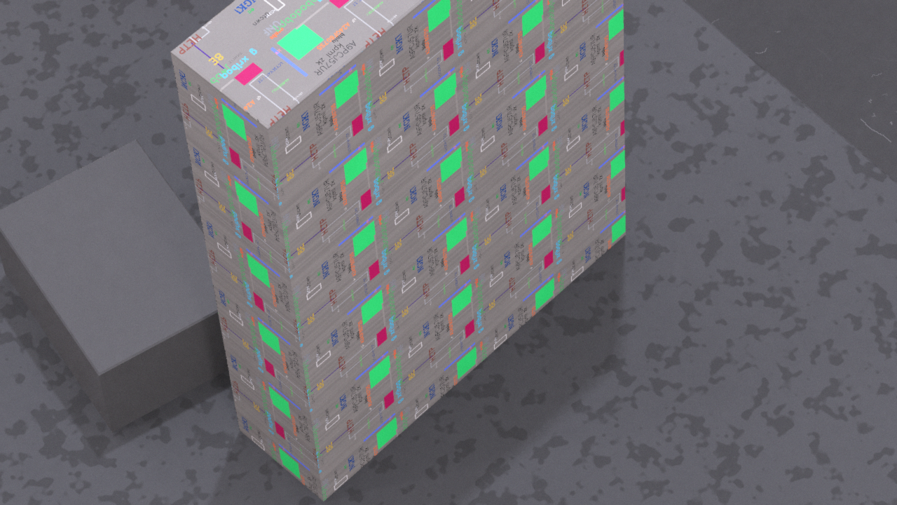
(1) What is the distance between the camera and the box @ <392, 198>? A rough figure will do.
Solution: About 149 cm.
(2) Tell me the distance from the viewpoint to the surface at <139, 351>. A rough figure will do.
Solution: About 160 cm.
(3) Is the gap between the camera and the surface at <341, 461> smaller than 400 cm? Yes or no?
Solution: Yes.
(4) From this vantage point, how far off is the surface at <371, 165>? A rough figure will do.
Solution: About 146 cm.
(5) distance from camera to the surface at <854, 366>? A rough figure will do.
Solution: About 164 cm.
